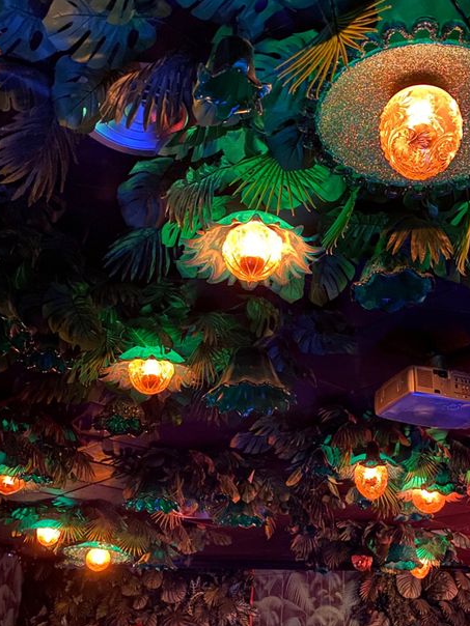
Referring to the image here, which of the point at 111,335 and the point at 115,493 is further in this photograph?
the point at 115,493

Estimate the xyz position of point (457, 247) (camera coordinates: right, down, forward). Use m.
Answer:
(0.78, -0.23, 2.68)

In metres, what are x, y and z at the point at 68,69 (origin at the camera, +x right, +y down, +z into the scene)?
(-0.46, -0.68, 2.20)

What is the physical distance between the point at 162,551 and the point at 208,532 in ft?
1.68

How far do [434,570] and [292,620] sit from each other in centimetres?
203

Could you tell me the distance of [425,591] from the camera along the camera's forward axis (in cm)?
1005

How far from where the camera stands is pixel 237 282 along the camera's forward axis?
369cm

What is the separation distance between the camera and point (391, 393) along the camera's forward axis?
4025 millimetres

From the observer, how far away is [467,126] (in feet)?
7.09

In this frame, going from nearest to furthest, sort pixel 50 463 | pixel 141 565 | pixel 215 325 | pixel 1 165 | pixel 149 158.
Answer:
pixel 1 165 → pixel 149 158 → pixel 215 325 → pixel 50 463 → pixel 141 565

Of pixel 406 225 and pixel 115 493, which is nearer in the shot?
pixel 406 225

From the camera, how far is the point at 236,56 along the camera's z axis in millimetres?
1997

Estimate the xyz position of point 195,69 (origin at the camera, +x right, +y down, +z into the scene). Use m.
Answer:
(-0.11, -0.68, 2.18)

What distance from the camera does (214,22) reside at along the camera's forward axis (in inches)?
88.8

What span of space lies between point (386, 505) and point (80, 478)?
96.1 inches

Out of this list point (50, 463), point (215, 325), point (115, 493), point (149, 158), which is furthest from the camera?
point (115, 493)

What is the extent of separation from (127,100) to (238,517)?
477 cm

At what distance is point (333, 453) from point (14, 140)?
3.34m

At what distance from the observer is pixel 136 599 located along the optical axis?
10.4 meters

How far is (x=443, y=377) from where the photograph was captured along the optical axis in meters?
3.92

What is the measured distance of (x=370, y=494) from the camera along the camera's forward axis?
5.13 meters

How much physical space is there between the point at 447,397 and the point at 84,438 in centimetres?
294

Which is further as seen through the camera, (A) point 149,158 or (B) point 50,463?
(B) point 50,463
